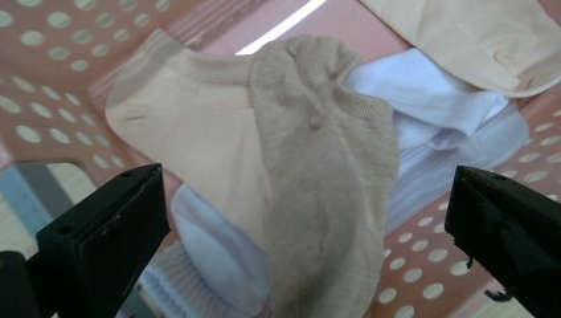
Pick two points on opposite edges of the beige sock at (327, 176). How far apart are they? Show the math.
Real size ≈ 6.6 cm
Edge pixels: (272, 182), (395, 170)
Apparent size = √((395 − 272)² + (182 − 170)²) = 124 px
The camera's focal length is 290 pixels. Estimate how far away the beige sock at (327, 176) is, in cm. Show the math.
Distance from the camera = focal length × real size ÷ apparent size = 290 × 6.6 ÷ 124 = 15.4 cm
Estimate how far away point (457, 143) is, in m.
0.153
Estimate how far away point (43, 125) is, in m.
0.128
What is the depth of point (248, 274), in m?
0.165
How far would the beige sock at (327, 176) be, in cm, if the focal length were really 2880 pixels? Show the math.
Distance from the camera = focal length × real size ÷ apparent size = 2880 × 6.6 ÷ 124 = 153.3 cm
